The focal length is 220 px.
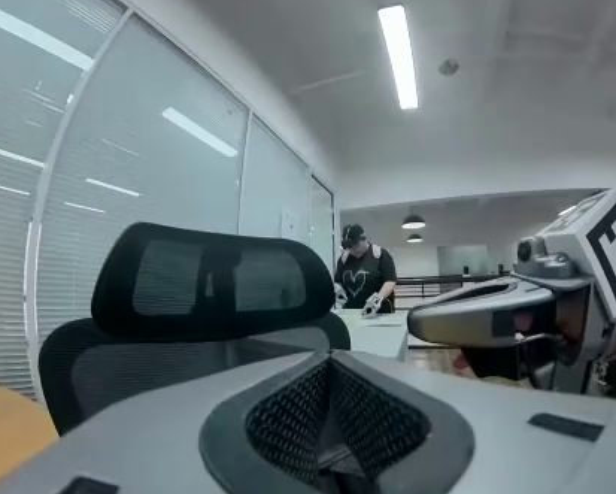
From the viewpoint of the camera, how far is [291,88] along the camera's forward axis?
2295mm

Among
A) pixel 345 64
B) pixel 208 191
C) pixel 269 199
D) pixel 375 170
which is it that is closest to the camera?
pixel 208 191

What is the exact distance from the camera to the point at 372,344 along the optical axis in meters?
0.978

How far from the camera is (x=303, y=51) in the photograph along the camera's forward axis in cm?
204.0

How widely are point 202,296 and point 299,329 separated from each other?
0.636ft

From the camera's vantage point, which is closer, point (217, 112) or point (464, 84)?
point (217, 112)

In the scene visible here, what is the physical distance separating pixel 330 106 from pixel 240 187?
2.339 metres

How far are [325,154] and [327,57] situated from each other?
133.6 centimetres

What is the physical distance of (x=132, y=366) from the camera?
25.5 centimetres

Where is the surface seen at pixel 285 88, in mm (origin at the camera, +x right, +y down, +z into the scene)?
(-273, -1733, 2171)

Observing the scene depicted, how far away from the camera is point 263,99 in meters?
1.783

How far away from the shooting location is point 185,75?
1058 mm

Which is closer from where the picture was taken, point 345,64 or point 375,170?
point 345,64

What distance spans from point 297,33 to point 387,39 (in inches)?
42.54

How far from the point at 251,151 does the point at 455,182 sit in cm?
279.8

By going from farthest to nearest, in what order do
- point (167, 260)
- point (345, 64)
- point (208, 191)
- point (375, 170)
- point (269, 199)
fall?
point (375, 170)
point (345, 64)
point (269, 199)
point (208, 191)
point (167, 260)

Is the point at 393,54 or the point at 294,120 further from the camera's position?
the point at 294,120

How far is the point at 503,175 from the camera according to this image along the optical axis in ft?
7.955

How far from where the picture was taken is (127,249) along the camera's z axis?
23.6cm

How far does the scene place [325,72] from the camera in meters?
2.330

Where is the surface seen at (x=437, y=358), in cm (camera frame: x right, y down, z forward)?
(150.7, 134.1, 225.2)

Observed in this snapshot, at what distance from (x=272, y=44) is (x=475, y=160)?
3.032 m

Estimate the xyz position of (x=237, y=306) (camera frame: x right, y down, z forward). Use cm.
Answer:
(-11.5, 9.7, 35.6)
